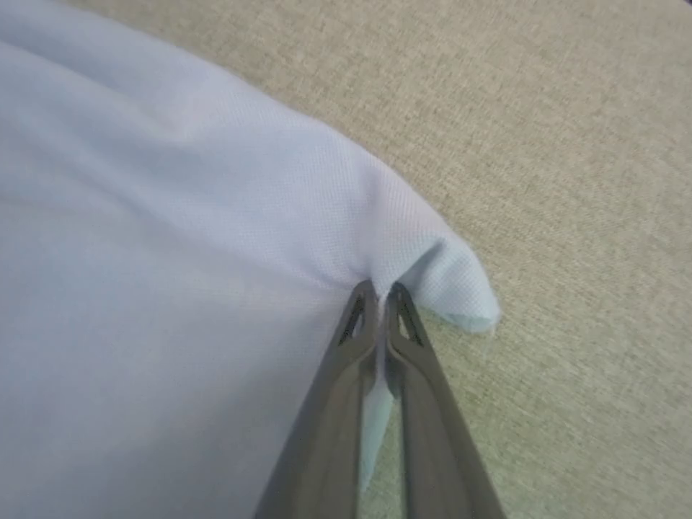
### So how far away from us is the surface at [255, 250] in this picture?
Depth: 11.1 cm.

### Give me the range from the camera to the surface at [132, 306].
The depth is 10.7 cm.

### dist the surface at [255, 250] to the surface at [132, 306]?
Somewhere around 3.9 cm.

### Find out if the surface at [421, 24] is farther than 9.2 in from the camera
no

